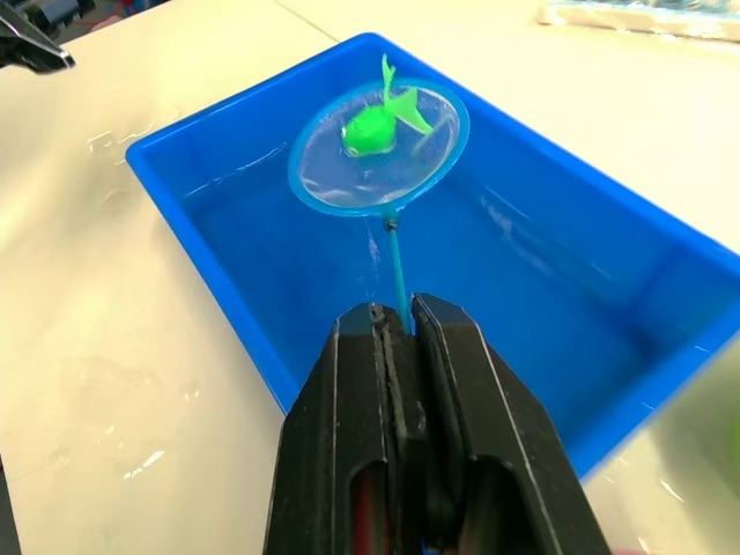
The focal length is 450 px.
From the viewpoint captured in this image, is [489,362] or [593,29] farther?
[593,29]

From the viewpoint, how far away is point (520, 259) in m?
0.261

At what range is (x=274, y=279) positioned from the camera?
0.285 metres

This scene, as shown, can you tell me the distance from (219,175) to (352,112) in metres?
0.174

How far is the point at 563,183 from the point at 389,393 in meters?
0.202

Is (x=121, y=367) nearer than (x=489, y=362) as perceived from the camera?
No

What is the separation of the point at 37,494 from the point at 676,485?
12.41 inches

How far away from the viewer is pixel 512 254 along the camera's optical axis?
264 millimetres

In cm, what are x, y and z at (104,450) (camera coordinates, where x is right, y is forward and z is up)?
(-14.7, 24.8, -9.8)

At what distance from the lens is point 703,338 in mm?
170

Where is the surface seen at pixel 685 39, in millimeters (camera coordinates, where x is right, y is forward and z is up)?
(290, 411, 216)

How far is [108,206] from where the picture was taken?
35.9cm

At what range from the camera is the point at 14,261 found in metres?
0.336

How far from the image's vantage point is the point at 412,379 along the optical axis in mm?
66

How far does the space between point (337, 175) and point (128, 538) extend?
20.4cm

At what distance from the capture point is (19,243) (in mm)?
346

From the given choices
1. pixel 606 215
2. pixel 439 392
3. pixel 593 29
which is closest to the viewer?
pixel 439 392

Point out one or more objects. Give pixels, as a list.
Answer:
- small round net (360, 179)
